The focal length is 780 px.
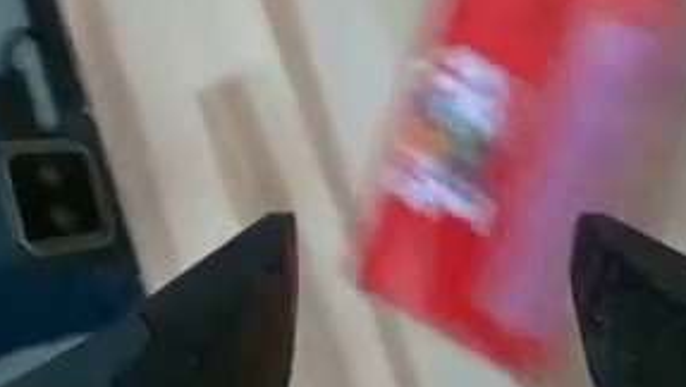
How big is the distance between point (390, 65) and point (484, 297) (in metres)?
0.152

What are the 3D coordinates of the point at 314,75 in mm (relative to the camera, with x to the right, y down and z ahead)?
(-11, -45, 287)

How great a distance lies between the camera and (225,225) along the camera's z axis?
0.312 metres

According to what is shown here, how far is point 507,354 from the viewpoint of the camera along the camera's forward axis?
0.135 meters

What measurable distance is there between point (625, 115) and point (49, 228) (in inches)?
9.52

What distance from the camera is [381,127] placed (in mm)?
276

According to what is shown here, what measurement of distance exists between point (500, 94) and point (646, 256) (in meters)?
0.047

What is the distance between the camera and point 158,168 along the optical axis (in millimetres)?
327

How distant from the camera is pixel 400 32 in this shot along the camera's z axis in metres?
0.269

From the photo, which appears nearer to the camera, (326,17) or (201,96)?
(326,17)

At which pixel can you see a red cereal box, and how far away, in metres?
[531,149], 0.127 metres

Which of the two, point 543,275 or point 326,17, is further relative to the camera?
point 326,17

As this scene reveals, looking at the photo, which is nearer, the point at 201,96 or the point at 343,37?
the point at 343,37

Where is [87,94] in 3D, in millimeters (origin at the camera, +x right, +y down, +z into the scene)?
(-114, -45, 343)

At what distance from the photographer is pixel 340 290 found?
289 mm

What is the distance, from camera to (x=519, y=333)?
13.4cm

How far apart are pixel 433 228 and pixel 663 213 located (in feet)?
0.417

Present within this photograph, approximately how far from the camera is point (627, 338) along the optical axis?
87mm
